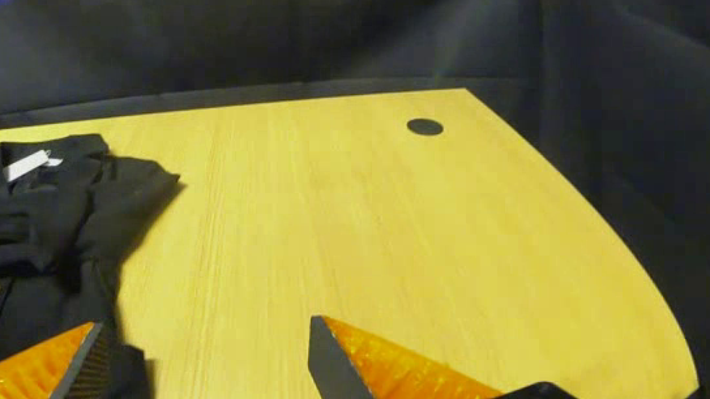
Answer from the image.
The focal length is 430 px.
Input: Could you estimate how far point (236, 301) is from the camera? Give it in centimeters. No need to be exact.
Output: 32
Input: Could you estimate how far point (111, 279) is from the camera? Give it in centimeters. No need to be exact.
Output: 32
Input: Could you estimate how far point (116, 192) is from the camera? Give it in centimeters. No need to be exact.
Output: 42
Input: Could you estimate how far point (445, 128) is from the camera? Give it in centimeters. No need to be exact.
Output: 61
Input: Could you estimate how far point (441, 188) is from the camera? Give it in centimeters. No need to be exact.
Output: 48
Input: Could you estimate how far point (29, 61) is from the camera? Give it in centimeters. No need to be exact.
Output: 69
